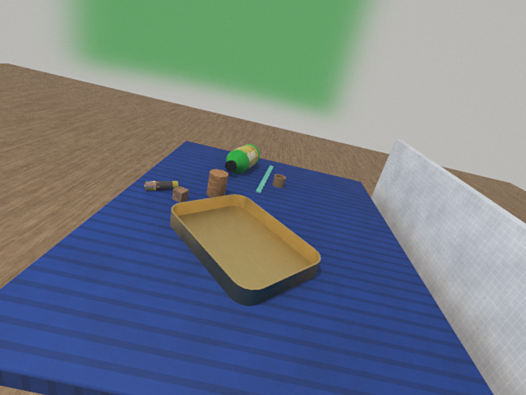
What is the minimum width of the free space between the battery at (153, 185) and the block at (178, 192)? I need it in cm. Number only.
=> 2.1
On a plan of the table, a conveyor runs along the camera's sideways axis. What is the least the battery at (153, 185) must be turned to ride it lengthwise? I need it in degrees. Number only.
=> 29
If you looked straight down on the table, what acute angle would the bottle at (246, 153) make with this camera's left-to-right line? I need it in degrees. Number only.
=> 70
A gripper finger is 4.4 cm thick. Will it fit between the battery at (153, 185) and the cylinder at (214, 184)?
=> Yes
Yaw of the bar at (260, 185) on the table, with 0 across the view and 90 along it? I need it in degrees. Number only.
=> 79
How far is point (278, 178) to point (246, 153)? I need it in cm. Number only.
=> 11.8
